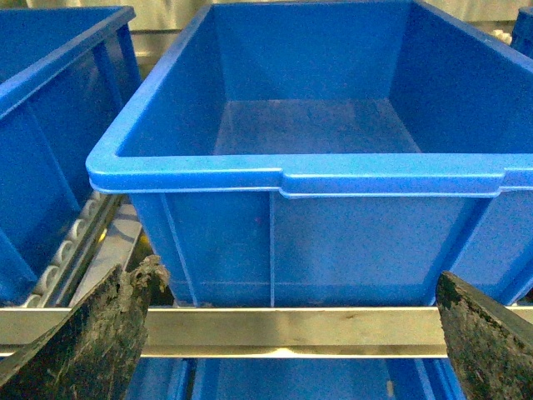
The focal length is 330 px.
Operator: TCP to the blue box at (69, 78), side/vertical/depth components? (in cm) Just the number. Count left and down and forward as positive.
Robot: [+25, +0, +34]
